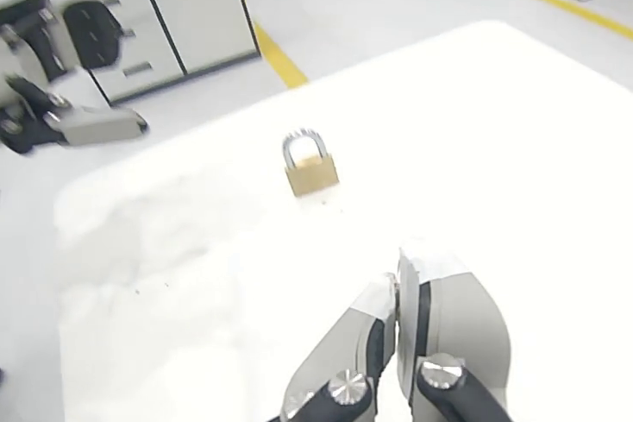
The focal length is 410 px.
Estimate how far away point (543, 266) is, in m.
0.309
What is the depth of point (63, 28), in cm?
28.7
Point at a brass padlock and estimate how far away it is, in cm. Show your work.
Location: (309, 166)
Edges: (285, 168), (330, 153)
Size in the image = √((330 − 285)² + (168 − 153)²) = 47 px
Actual size ≈ 4.3 cm
Depth = focal length × actual size ÷ size in the image = 410 × 4.3 ÷ 47 = 37.5 cm
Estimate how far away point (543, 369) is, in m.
0.261
